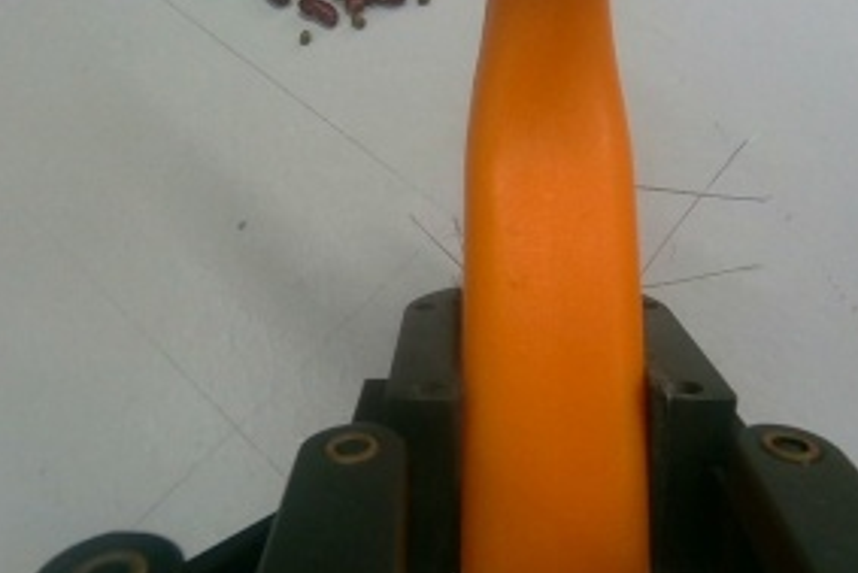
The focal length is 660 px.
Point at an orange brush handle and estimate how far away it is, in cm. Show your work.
Location: (556, 447)
Edge pixels: (465, 306), (641, 306)
Apparent size = 641 - 465 = 176 px
Physical size ≈ 2.2 cm
Distance from the camera = focal length · physical size / apparent size = 660 · 2.2 / 176 = 8.3 cm
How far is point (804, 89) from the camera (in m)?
0.233
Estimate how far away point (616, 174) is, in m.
0.087
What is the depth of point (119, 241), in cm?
21.4
